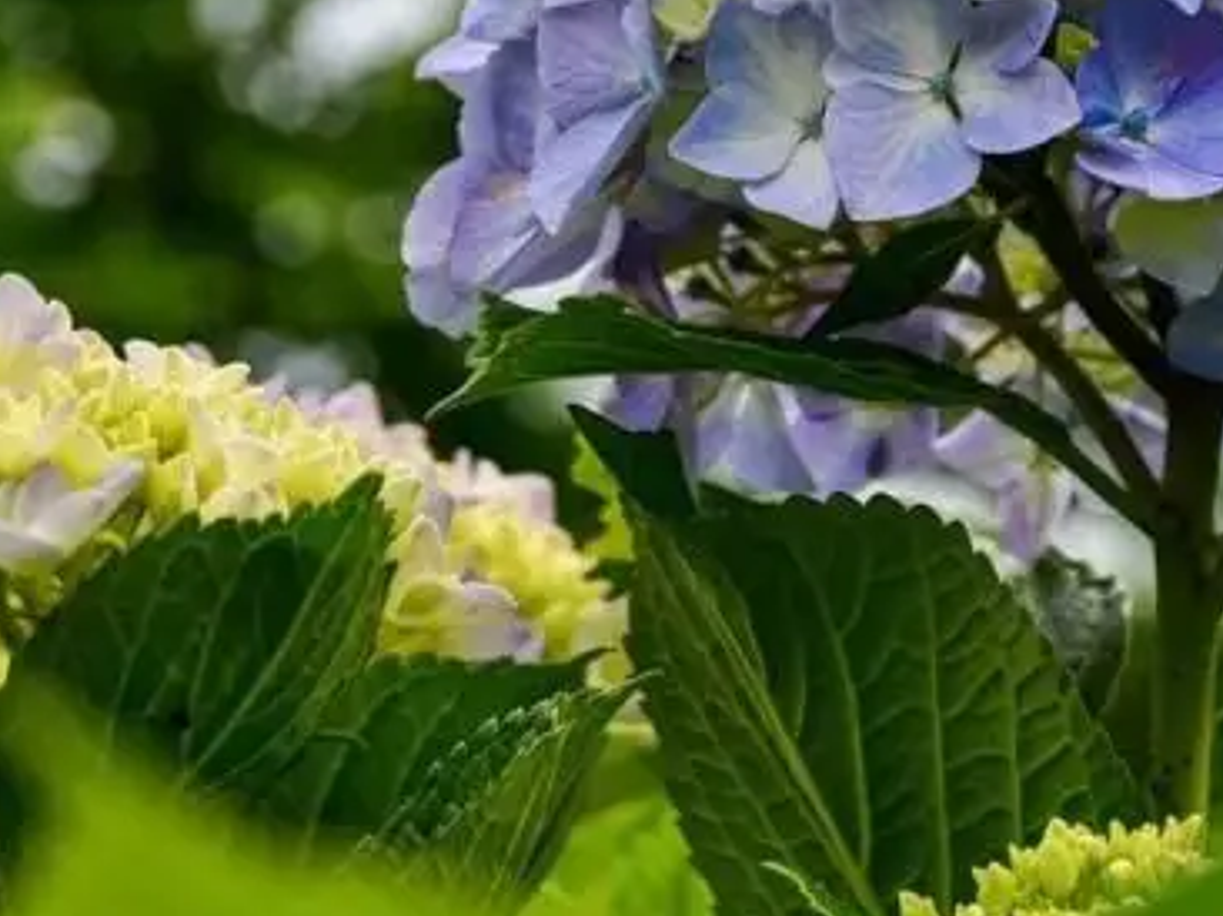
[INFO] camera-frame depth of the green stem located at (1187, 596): 71 cm
